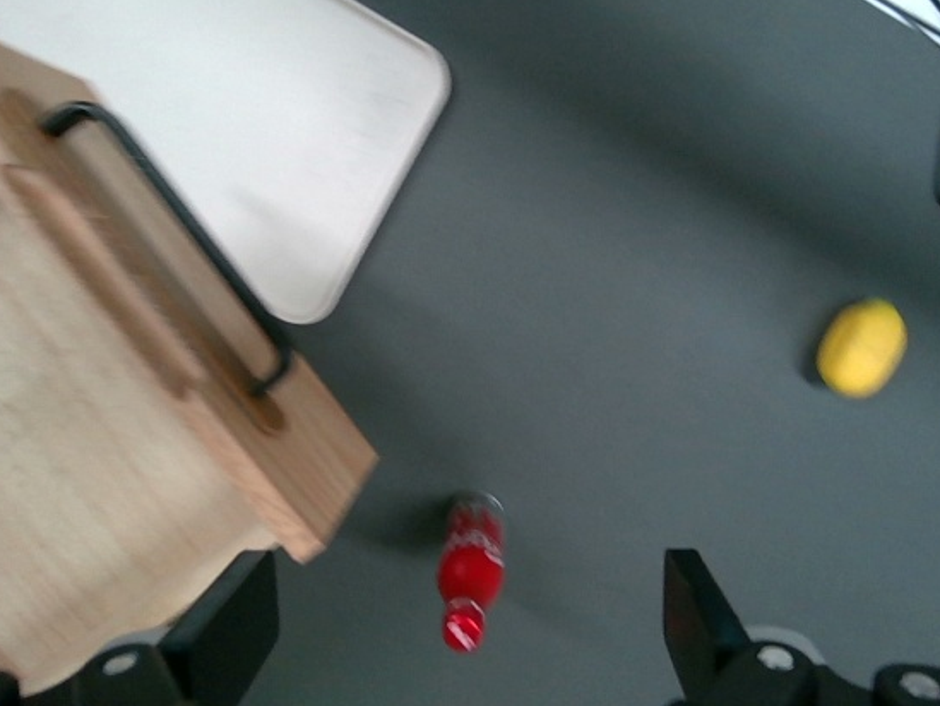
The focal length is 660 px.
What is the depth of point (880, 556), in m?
0.638
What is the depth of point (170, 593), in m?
0.358
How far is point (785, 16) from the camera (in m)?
0.553
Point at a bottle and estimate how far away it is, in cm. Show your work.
Pixel: (471, 569)
Edges: (437, 574), (504, 574)
Span in the image = 504 - 437 = 67 px
Actual span: about 5.2 cm
Distance from the camera = focal length * actual span / span in the image = 660 * 5.2 / 67 = 51.2 cm
